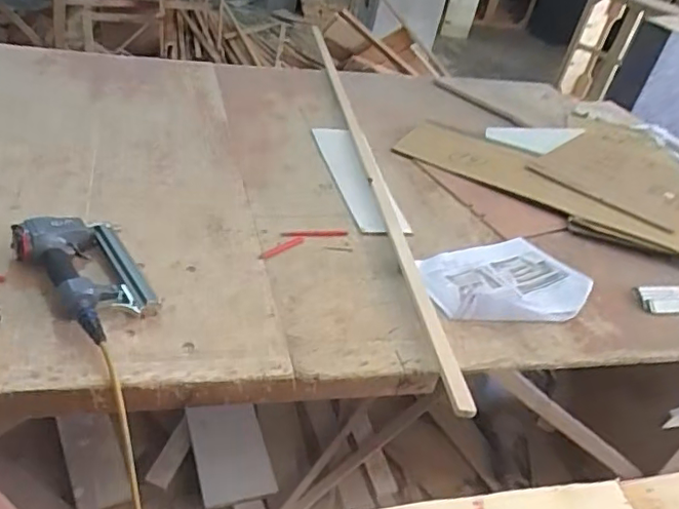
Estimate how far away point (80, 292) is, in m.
0.925
